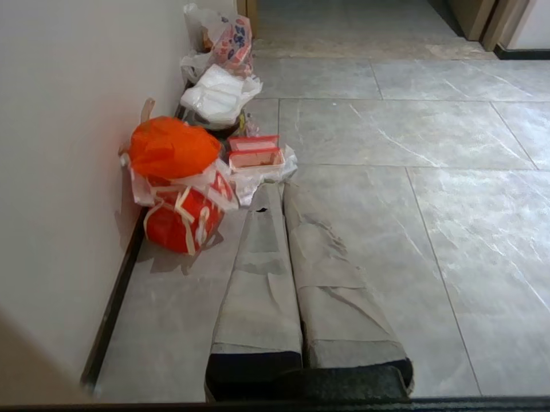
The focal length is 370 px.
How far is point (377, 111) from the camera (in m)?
1.40
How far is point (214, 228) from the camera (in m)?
1.01
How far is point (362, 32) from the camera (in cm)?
189.9
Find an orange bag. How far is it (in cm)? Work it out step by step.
Position in the image: (175, 149)
Edges: (131, 138), (210, 164)
Size in pixels = sqrt((210 - 131)**2 + (164 - 138)**2) = 83 px
Actual size ~ 18.6 cm
Depth = focal length * actual size / size in pixels = 370 * 18.6 / 83 = 82.9 cm
